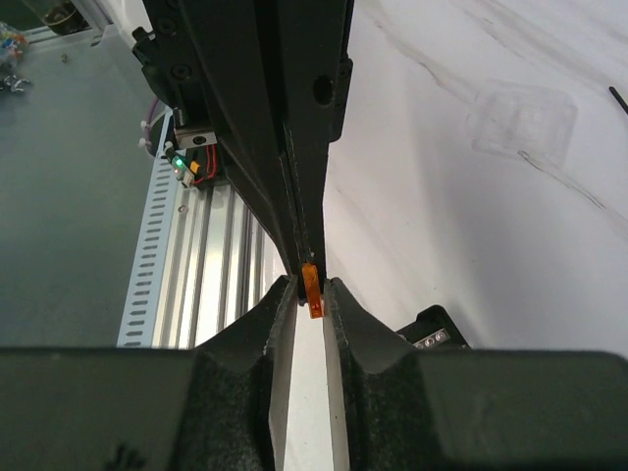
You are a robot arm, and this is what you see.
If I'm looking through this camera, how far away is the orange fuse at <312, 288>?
about 15.0 cm
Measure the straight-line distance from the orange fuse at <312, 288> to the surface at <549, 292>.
about 26.9 cm
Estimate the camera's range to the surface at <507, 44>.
about 46.9 cm
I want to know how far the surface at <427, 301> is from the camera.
about 34.6 cm
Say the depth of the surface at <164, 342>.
about 38.0 cm
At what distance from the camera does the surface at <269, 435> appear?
about 6.7 cm
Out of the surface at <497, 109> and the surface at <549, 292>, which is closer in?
the surface at <549, 292>
